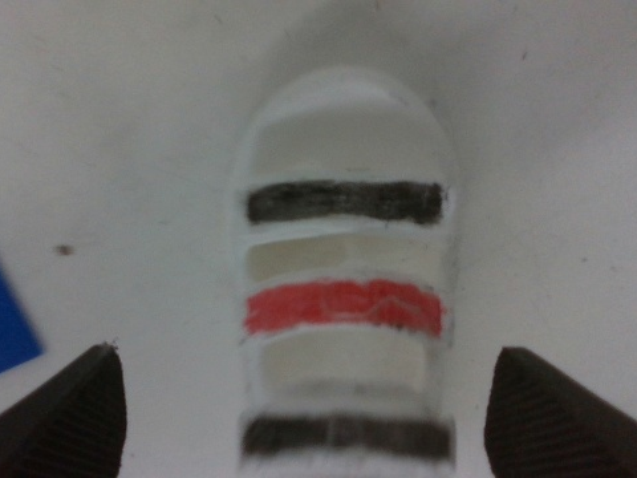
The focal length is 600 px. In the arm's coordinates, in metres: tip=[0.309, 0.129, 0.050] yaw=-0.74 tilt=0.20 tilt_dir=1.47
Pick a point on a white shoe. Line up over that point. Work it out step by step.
White shoe: pixel (344, 254)
Spot straight below the gripper: (309, 366)
Gap right in the image ≈ 0.007 m
Gap up in the image ≈ 0.024 m
Image right, in the arm's axes = (cos(yaw), sin(yaw)) = (cos(-0.74), sin(-0.74)) = (0.738, -0.674)
Image up, in the arm's axes = (-sin(yaw), cos(yaw)) = (0.674, 0.738)
Move = gap right * image right + gap up * image up = 0.007 * (0.738, -0.674) + 0.024 * (0.674, 0.738) = (0.021, 0.013) m
New position = tip + move = (0.309, 0.129) + (0.021, 0.013) = (0.330, 0.142) m
Distance to move = sqrt(0.021^2 + 0.013^2) = 0.025 m
Lined up to begin with (within 0.02 m)? 0.025 >= 0.02, so no
